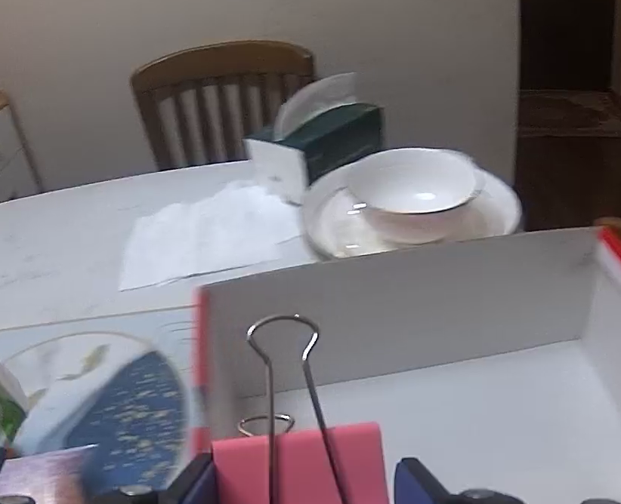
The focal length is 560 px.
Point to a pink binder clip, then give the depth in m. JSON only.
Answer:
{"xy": [304, 477], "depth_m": 0.139}

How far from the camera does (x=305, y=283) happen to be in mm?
362

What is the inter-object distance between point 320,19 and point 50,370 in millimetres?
1061

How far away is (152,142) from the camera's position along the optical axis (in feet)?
4.557

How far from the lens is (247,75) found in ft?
4.256

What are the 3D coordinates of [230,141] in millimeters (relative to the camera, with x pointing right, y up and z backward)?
(-201, 286, -1417)

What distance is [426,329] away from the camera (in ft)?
1.292

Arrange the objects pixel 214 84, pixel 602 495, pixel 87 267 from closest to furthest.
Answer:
pixel 602 495
pixel 87 267
pixel 214 84

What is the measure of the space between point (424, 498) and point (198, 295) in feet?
0.856

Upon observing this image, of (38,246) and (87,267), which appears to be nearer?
(87,267)

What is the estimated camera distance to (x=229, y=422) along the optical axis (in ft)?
1.147

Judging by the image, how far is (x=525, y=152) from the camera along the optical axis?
235.3 cm

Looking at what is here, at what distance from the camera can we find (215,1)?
4.024 feet

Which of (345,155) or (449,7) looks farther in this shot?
(449,7)

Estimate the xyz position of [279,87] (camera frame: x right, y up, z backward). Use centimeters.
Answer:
(-7.3, 39.1, -129.7)

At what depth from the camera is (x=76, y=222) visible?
694mm

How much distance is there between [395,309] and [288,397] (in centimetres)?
10.4

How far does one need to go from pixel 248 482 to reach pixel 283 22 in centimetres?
128.0
